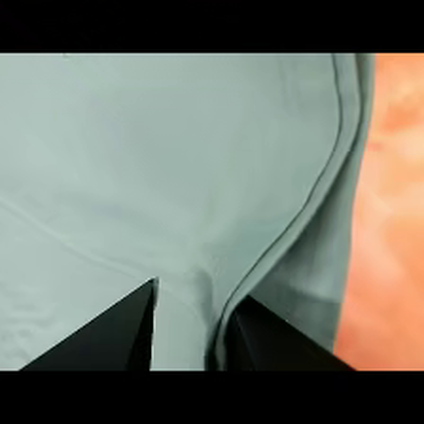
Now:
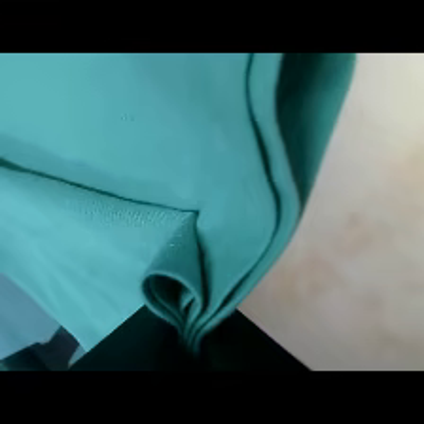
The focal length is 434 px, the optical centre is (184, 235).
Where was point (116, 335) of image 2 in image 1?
on the gripper
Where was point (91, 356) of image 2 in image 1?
on the gripper
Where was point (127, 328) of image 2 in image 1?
on the gripper
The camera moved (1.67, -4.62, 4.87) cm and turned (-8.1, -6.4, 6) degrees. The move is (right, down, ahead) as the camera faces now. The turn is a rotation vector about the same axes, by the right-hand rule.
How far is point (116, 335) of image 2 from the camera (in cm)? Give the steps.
In image 1: it moves with the camera, so can't triangulate
Depth by eye ≈ 11.6 cm
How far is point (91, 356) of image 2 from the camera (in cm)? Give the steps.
In image 1: it moves with the camera, so can't triangulate
Depth by eye ≈ 10.5 cm
